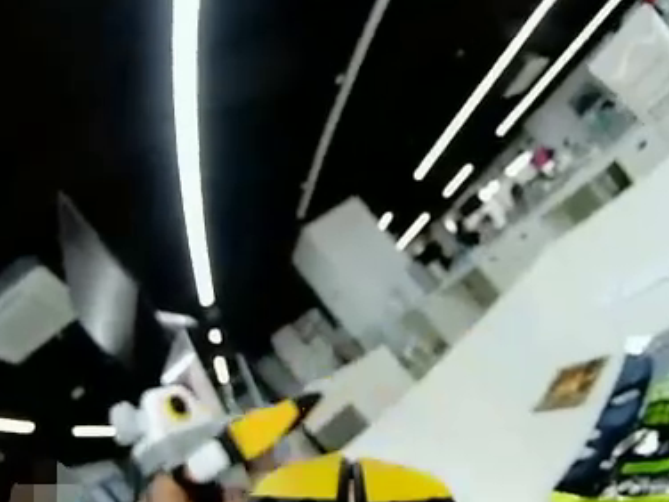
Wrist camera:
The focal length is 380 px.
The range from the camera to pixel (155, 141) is 2.528m.
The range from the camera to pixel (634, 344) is 0.247m.
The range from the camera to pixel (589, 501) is 0.136m.
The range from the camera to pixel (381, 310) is 4.191m.
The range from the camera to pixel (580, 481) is 0.157m.
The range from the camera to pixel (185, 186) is 2.698m.
